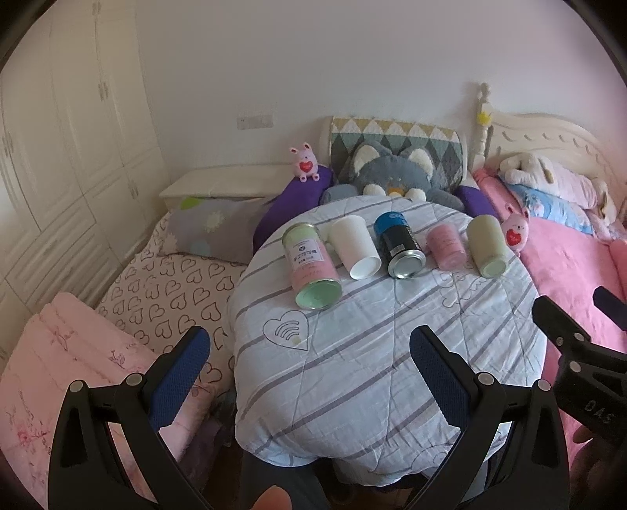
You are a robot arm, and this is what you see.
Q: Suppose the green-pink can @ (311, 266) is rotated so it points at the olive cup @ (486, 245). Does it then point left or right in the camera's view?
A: right
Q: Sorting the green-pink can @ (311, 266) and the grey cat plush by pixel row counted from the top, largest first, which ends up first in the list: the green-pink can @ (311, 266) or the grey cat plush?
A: the green-pink can
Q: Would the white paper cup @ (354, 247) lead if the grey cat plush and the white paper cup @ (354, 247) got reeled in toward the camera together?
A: yes
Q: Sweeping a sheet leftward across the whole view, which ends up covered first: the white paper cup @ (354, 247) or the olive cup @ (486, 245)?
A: the olive cup
